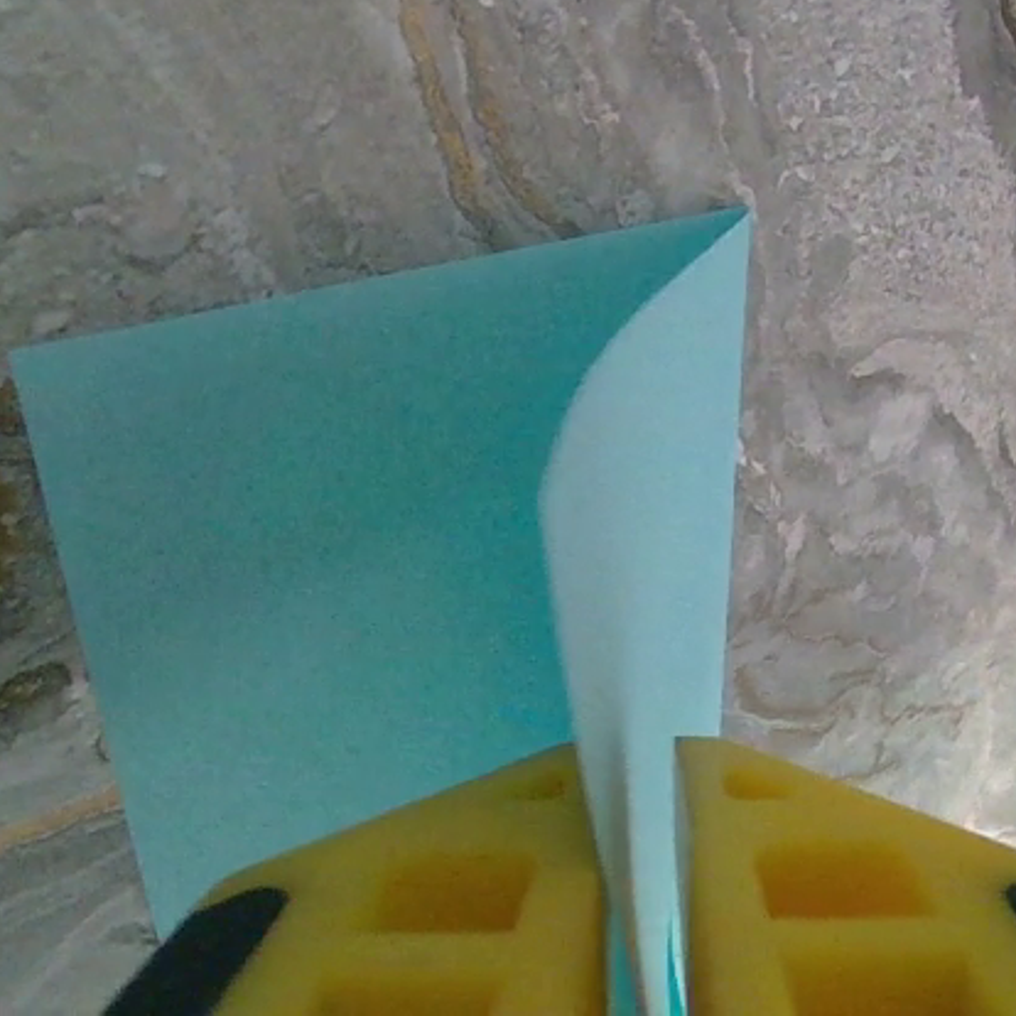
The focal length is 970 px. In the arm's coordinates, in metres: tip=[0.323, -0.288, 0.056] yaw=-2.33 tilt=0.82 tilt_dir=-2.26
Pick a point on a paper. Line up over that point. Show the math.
Paper: pixel (298, 487)
Going straight down, the gripper lands at: (430, 646)
Error right in the image ≈ -0.012 m
Error up in the image ≈ 0.026 m
Image right, in the arm's axes = (cos(yaw), sin(yaw)) = (cos(-2.33), sin(-2.33)) = (-0.688, -0.725)
Image up, in the arm's axes = (-sin(yaw), cos(yaw)) = (0.725, -0.688)
Move = error right · image right + error up · image up = -0.012 · (-0.688, -0.725) + 0.026 · (0.725, -0.688) = (0.027, -0.009) m
New position = tip + move = (0.323, -0.288) + (0.027, -0.009) = (0.350, -0.297) m
Distance to move = √(0.027² + (-0.009)²) = 0.028 m
Lined up before the move (within 0.02 m)? 0.028 ≥ 0.02, so no
